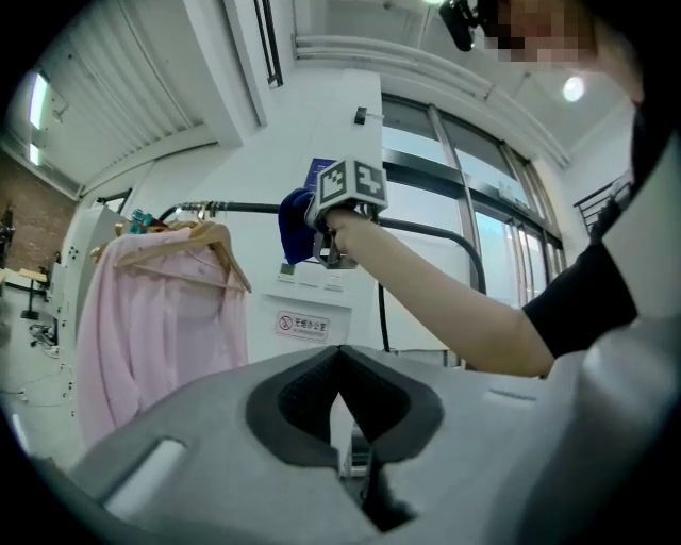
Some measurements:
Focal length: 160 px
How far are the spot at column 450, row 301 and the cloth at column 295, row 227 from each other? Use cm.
I'd say 28.5 cm.
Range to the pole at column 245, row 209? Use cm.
Its depth is about 36.9 cm.
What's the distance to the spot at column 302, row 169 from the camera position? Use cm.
The spot at column 302, row 169 sits about 86.8 cm away.
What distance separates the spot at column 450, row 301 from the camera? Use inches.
Somewhere near 6.6 in.
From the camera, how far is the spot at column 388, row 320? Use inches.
I'd estimate 39.3 in.
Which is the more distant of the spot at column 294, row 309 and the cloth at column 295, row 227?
The spot at column 294, row 309 lies farther out.
